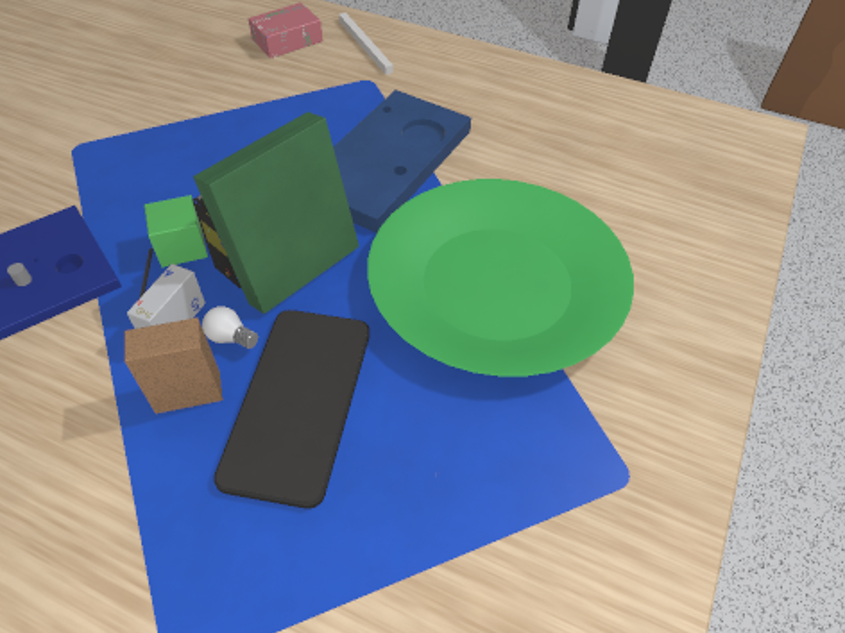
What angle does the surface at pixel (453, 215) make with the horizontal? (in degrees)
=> 23
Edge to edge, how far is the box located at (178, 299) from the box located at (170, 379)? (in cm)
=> 3
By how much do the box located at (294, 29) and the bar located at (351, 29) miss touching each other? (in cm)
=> 4
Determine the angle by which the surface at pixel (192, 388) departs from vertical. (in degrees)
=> 0
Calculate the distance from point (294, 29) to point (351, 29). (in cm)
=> 7
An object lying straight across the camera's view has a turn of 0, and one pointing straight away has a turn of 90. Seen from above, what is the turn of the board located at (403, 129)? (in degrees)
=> 59
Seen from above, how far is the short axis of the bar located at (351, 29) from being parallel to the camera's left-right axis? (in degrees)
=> 30
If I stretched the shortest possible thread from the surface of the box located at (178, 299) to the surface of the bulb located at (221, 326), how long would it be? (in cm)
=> 2
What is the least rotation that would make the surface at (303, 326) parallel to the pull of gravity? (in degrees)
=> 90
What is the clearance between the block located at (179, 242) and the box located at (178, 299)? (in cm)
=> 4
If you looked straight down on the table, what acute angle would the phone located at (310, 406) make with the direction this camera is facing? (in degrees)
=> 9
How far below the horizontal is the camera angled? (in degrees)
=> 51
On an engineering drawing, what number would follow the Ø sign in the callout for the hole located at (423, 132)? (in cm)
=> 4
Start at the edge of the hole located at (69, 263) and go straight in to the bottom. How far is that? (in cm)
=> 1
